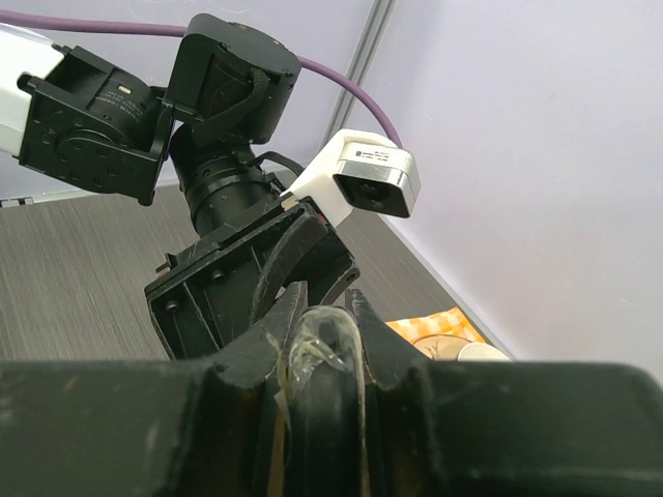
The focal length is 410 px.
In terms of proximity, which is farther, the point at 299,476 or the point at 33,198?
the point at 33,198

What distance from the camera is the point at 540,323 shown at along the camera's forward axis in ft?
2.33

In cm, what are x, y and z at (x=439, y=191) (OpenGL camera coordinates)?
(21.5, 11.5, -81.7)

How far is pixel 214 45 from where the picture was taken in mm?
213

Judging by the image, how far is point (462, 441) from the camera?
1.18 inches

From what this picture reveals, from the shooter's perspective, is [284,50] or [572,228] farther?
[572,228]

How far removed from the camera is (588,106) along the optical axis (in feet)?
1.91

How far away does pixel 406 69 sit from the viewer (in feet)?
2.67

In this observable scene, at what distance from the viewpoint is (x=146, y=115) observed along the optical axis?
25.1 cm

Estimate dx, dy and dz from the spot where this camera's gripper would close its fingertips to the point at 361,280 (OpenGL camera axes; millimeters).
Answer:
(55, -41, -605)

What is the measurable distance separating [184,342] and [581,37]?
2.171 feet

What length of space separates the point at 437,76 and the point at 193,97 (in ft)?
2.12

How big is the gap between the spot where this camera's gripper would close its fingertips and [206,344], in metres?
0.09

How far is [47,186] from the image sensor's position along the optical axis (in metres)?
0.68

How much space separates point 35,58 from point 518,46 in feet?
2.15

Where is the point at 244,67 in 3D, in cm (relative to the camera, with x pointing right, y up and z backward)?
(-4.8, 9.8, -21.9)

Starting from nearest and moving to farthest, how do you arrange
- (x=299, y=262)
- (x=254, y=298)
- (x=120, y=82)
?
(x=254, y=298)
(x=299, y=262)
(x=120, y=82)

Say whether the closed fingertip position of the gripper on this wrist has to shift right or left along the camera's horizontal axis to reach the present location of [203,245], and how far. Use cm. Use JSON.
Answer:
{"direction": "left", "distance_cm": 6.5}

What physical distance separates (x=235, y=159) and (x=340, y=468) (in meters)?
0.21

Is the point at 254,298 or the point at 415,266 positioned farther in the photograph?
the point at 415,266

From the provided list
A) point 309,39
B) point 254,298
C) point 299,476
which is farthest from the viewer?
point 309,39

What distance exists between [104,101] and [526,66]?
630 millimetres

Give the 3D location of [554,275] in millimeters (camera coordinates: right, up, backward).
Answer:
(371, -46, -675)

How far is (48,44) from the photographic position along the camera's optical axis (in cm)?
23.7

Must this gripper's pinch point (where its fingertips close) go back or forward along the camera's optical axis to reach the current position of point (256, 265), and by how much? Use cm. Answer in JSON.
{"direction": "forward", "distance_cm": 6.0}

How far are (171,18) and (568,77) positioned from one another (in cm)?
60.5

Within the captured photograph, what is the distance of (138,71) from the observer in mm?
646
